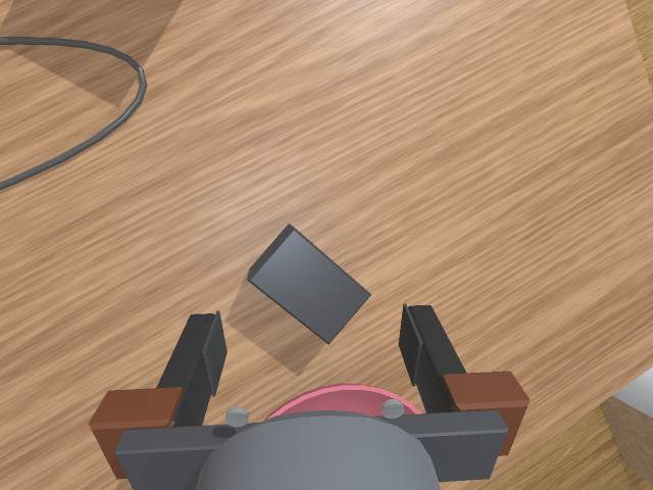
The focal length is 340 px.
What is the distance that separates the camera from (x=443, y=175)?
0.26 m

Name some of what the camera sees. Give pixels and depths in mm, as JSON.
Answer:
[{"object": "block", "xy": [307, 284], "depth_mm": 209}]

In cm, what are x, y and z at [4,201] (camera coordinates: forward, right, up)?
(20.6, -19.4, 2.6)

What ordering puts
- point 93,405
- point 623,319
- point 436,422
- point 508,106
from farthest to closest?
point 623,319 → point 508,106 → point 93,405 → point 436,422

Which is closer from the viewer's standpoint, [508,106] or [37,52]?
[37,52]

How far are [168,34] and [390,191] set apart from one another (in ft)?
0.57

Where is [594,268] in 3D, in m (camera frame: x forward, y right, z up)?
(0.294, 0.231, -0.021)

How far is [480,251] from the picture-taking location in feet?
0.89

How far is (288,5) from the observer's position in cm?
22.2

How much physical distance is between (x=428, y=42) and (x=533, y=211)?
15.4 cm

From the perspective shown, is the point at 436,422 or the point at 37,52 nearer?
the point at 436,422

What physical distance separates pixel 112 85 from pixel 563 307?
0.38 meters

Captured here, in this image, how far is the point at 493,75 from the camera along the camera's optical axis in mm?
255

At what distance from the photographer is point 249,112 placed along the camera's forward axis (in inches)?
8.89

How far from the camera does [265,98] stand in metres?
0.23

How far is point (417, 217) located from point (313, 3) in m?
0.16

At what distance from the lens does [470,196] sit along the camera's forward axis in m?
0.26

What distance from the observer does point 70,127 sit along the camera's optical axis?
0.681 ft
